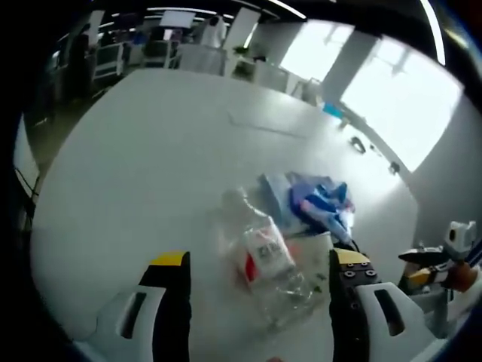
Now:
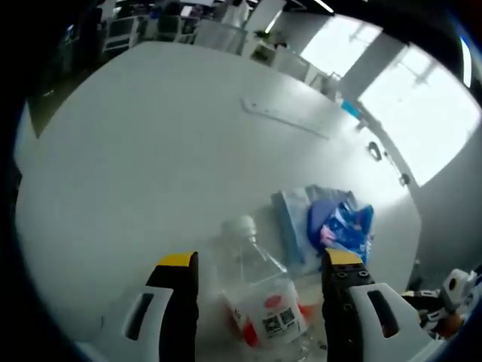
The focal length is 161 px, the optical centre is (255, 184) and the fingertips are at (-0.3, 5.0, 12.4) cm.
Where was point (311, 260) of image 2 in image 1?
[294, 225]
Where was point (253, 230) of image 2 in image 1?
[245, 194]
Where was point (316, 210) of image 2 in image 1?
[296, 189]
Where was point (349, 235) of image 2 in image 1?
[327, 206]
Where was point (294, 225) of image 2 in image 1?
[278, 200]
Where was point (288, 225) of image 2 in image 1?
[273, 199]
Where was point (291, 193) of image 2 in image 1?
[273, 178]
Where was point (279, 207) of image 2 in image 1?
[264, 186]
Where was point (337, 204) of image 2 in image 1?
[316, 185]
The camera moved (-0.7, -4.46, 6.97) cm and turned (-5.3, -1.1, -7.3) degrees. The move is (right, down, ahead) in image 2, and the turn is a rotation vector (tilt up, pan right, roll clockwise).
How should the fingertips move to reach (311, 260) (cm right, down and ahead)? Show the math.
Match in image 1: (294, 225)
Lens distortion: too large to triangulate
Depth ≈ 17.8 cm
Right of the camera ≈ 7.1 cm
Down from the camera ≈ 9.5 cm
From the fingertips = (right, down, depth) - fingertips = (7.1, 9.5, 17.8) - (-0.3, 5.0, 12.4) = (7.4, 4.5, 5.4) cm
Between the fingers? no
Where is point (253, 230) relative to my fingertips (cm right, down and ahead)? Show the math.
Match in image 1: (245, 194)
Lens distortion: small
Corrected for the turn = (245, 194) rotated by (5.3, 1.1, 7.3) degrees = (248, 178)
Disparity in y = 178 - 230 = -52 px
Pixels from centre = 178 - 184 = -6 px
Depth = (focal length · move down - pixels from centre · move ahead) / disparity = (161 · (-4.46) - (-6) · 6.97) / (-52) = (-718.06 - (-41.82)) / (-52) = -676.24 / (-52) = 13.0 cm
Right of the camera = (x - centre x) · depth / focal length = (253 - 255) · 13.0 / 161 = -0.2 cm
Down from the camera = (y - centre y) · depth / focal length = (230 - 184) · 13.0 / 161 = 3.7 cm
From the fingertips = (right, down, depth) - fingertips = (-0.2, 3.7, 13.0) - (-0.3, 5.0, 12.4) = (0.1, -1.3, 0.6) cm
Between the fingers? maybe
